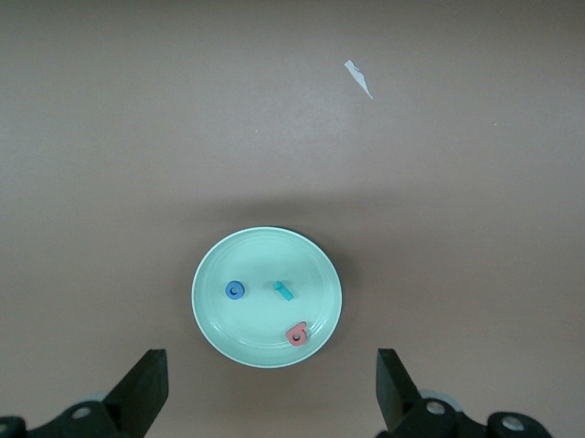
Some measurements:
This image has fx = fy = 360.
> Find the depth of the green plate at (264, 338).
497 mm
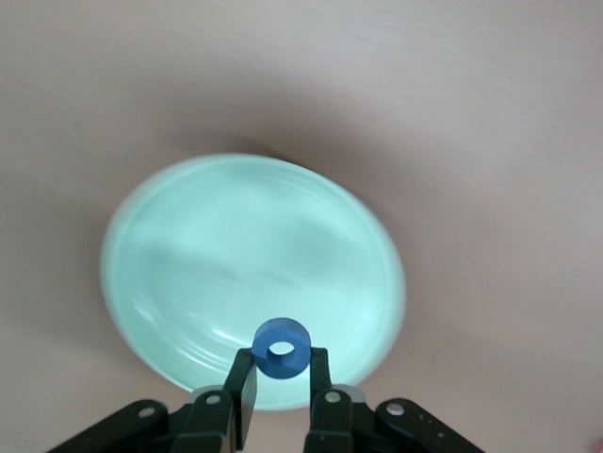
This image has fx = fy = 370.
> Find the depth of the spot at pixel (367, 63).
214 mm
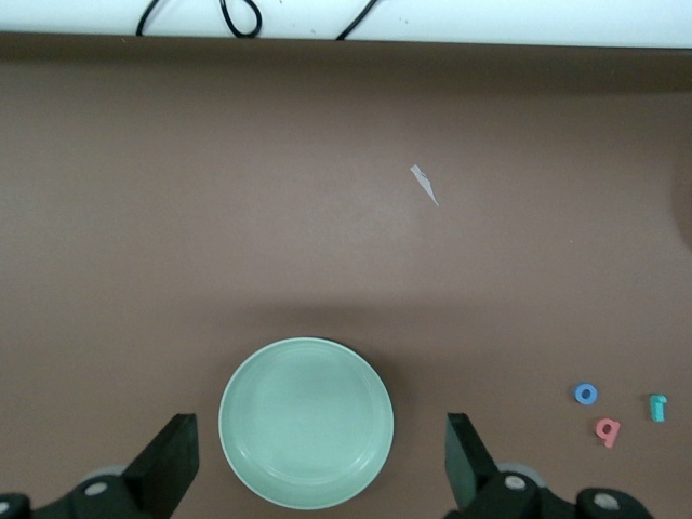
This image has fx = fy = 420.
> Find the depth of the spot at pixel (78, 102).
493 mm
